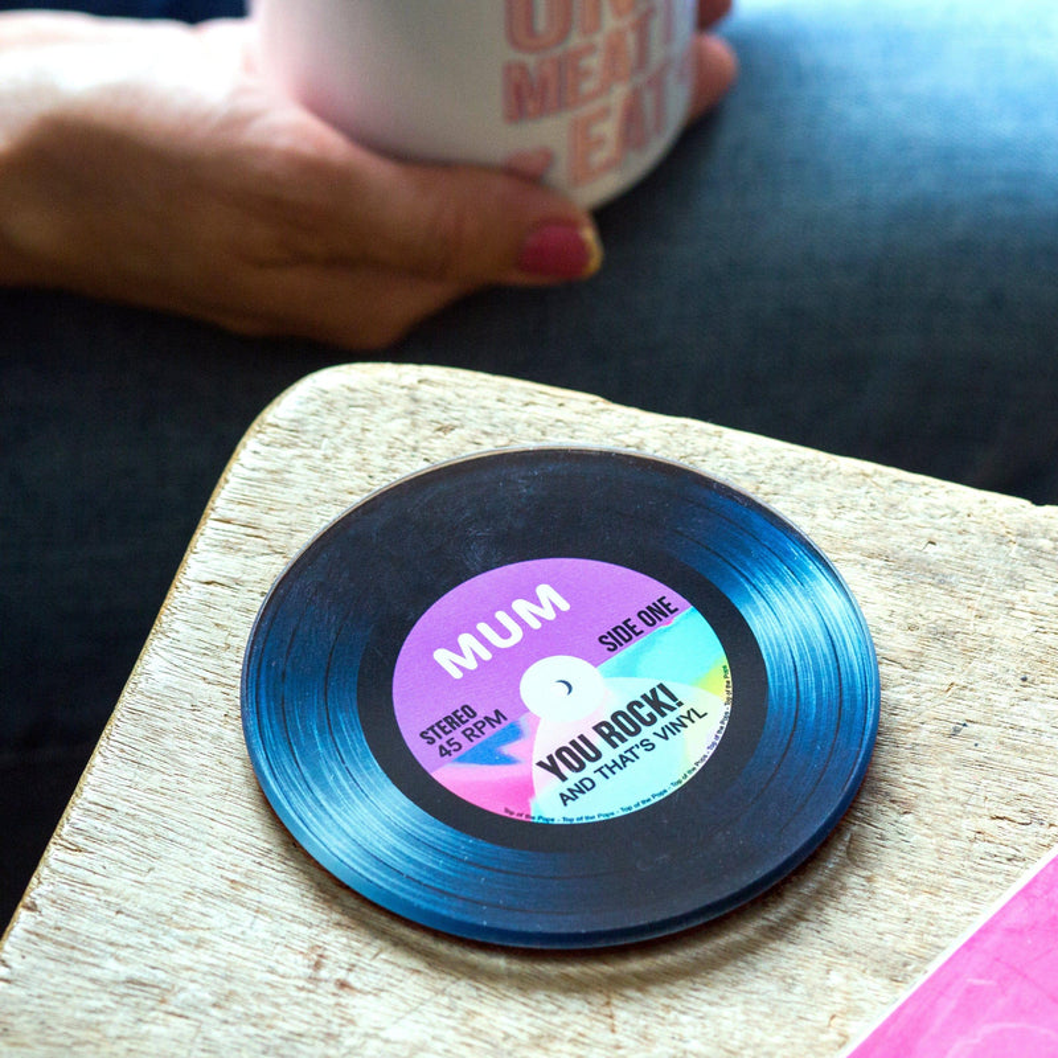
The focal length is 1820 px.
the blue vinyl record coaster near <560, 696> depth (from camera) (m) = 0.29
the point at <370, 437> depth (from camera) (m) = 0.33
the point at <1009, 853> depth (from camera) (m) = 0.28
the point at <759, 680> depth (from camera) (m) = 0.29
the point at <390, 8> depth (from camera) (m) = 0.36
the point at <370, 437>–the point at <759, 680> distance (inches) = 3
